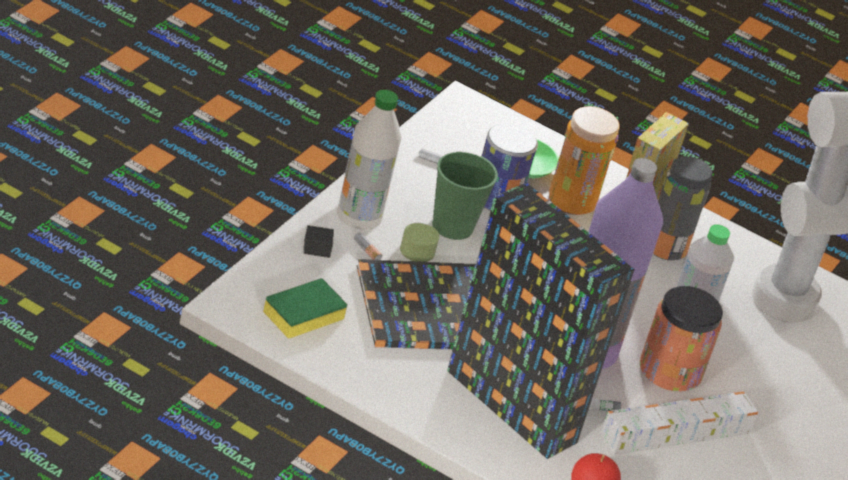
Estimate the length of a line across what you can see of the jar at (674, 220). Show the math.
Physical size ≈ 15.2 cm
Opposite edges: (662, 258), (695, 158)
Size in the image = √((695 − 662)² + (258 − 158)²) = 105 px
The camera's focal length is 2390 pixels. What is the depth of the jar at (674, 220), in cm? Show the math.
Distance = focal length × physical size / size in the image = 2390 × 15.2 / 105 = 346.0 cm
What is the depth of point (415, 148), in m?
3.48
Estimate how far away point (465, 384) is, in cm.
308.8
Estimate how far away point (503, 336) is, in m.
3.00
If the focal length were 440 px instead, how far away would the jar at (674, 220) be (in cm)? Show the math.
Distance = focal length × physical size / size in the image = 440 × 15.2 / 105 = 63.7 cm
